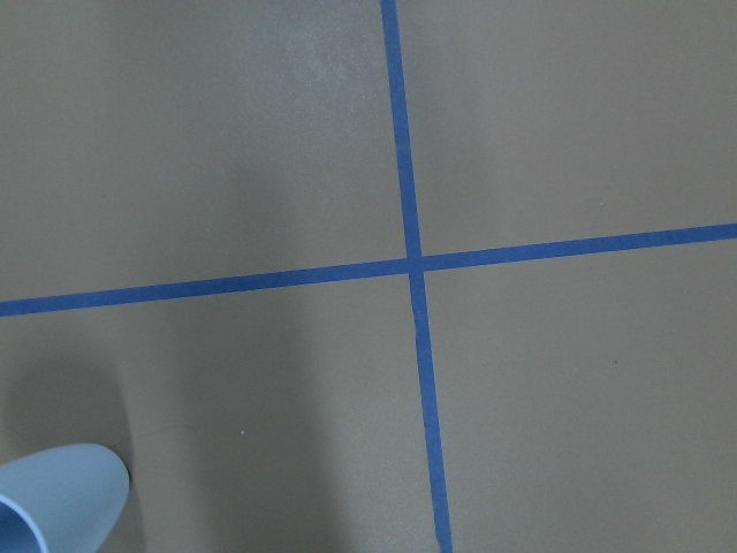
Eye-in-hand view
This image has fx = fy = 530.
the spot at (524,32) depth estimate (inches)	13.7
the spot at (279,482) distance from lens (inches)	13.7
the spot at (513,47) depth from viewpoint (inches)	13.7
depth reading for the spot at (191,95) (inches)	13.7
depth of the spot at (32,416) (inches)	13.7
the spot at (480,303) depth value (inches)	13.8
the spot at (540,371) depth value (inches)	13.8
